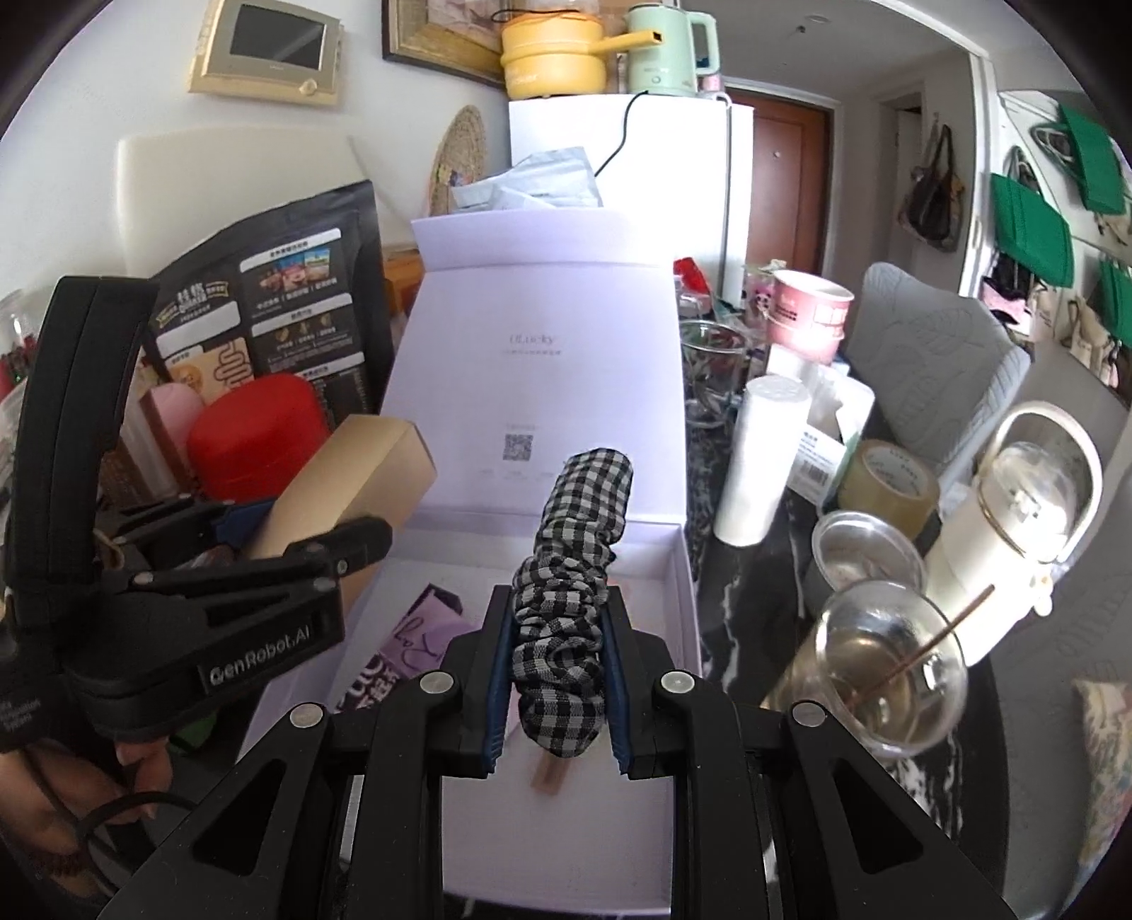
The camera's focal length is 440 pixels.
> Hey, how wide's the checkered fabric roll?
1) 23 millimetres 2) 12 millimetres 3) 6 millimetres 4) 47 millimetres
1
> Figure out whether the white cardboard gift box at [540, 349] or the checkered fabric roll is nearer the camera.
1) the white cardboard gift box 2) the checkered fabric roll
2
> Not the pixel distance, the real one: how far is the white cardboard gift box at [540, 349] from the checkered fabric roll at [559, 586]?
1) 113 millimetres 2) 239 millimetres
2
